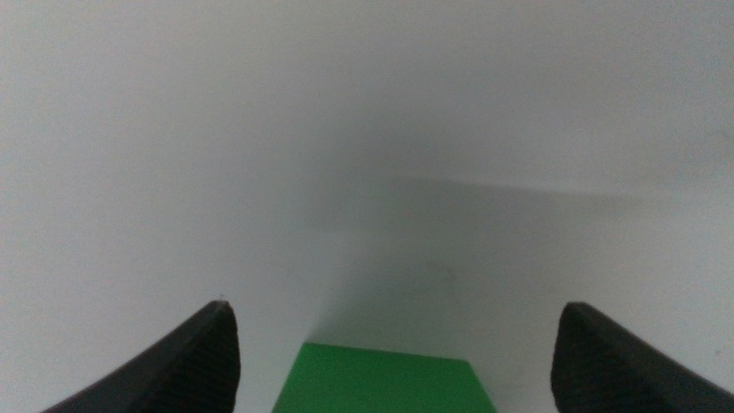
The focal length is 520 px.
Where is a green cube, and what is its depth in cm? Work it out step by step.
Position in the image: (389, 386)
Edge pixels: (287, 378), (477, 378)
Size in the image = 477 − 287 = 190 px
True size ≈ 5.6 cm
Depth = focal length × true size / size in the image = 520 × 5.6 / 190 = 15.3 cm
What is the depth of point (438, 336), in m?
0.150
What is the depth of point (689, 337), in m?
0.151
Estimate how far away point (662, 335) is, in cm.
15.1
